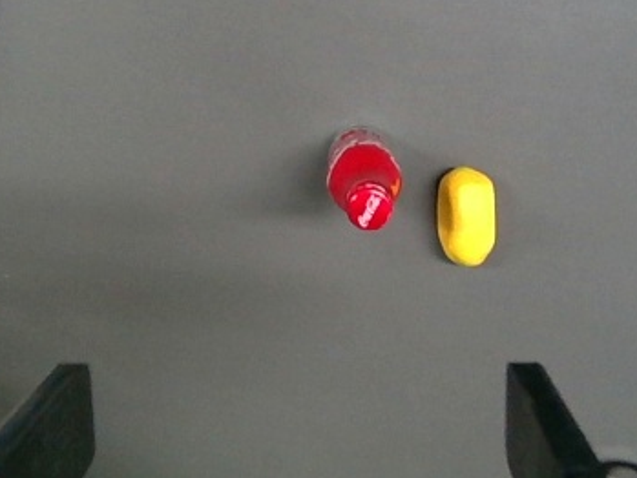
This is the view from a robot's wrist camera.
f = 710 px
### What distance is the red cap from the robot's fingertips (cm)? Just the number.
26.4

